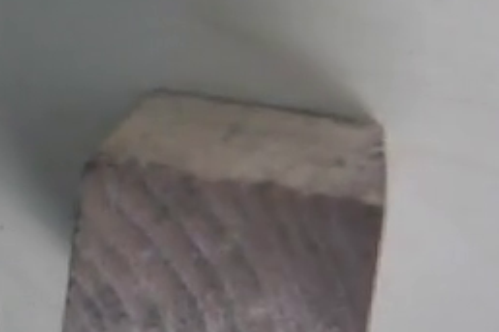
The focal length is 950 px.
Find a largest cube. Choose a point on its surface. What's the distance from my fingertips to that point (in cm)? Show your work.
Where the fingertips would meet: at (244, 325), depth ~ 12.0 cm
Largest cube: at (227, 234), depth ~ 11.9 cm
Forward = object depth - fingertip depth = 11.9 - 12.0 = -0.1 cm
Right of the fingertips ~ -0.2 cm
Down from the fingertips ~ -1.2 cm
Distance = sqrt(forward**2 + right**2 + down**2) = sqrt((-0.1)**2 + (-0.2)**2 + (-1.2)**2) = 1.2 cm
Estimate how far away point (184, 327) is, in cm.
12.2
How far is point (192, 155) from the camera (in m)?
0.127
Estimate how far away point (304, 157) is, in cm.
13.3
